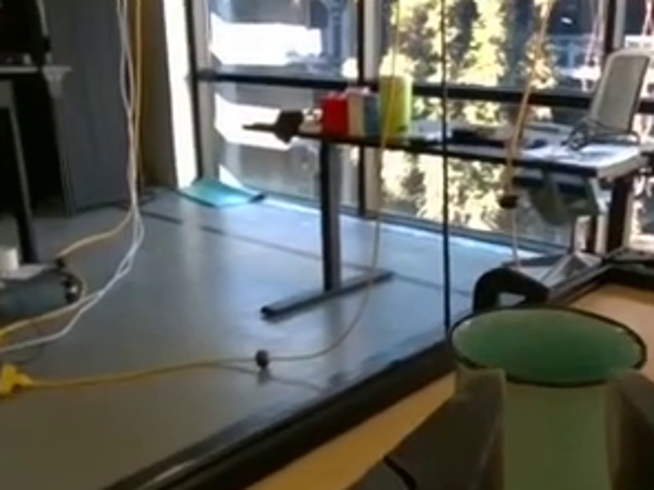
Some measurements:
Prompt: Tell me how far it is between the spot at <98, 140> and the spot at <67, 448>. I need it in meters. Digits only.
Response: 2.79

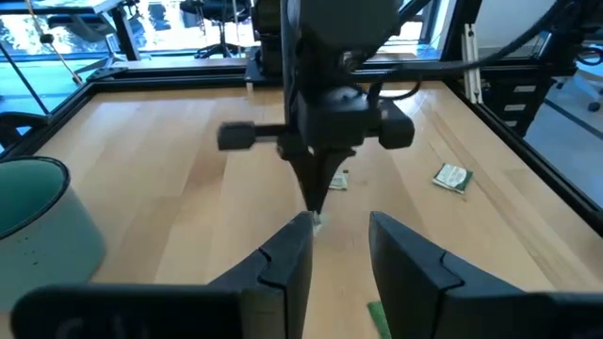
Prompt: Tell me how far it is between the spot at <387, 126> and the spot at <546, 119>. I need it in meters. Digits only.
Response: 2.28

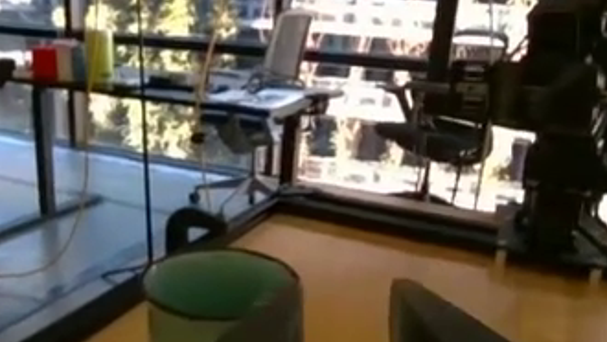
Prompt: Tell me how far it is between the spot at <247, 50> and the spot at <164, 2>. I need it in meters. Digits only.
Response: 0.61

